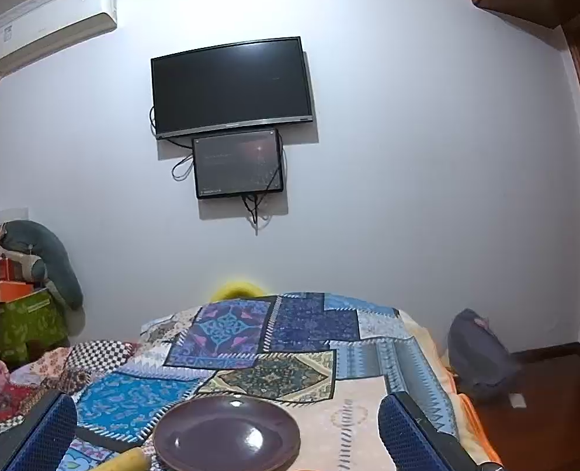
nearest pick (the empty dark purple plate at pixel <228, 439>, pixel <471, 362>): empty dark purple plate at pixel <228, 439>
pixel <301, 202> depth estimate (m): 1.68
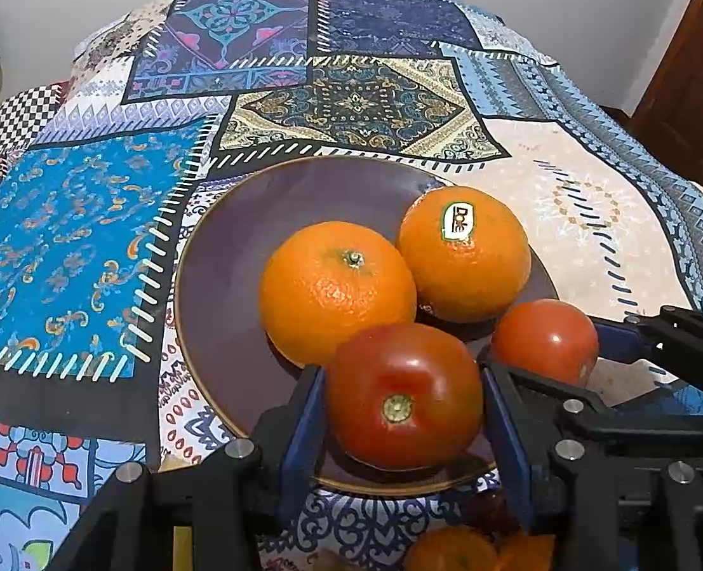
nearest pick (pixel <272, 461>, the dark small fruit at pixel <486, 510>): pixel <272, 461>
the red tomato at pixel <406, 399> depth estimate (m): 0.10
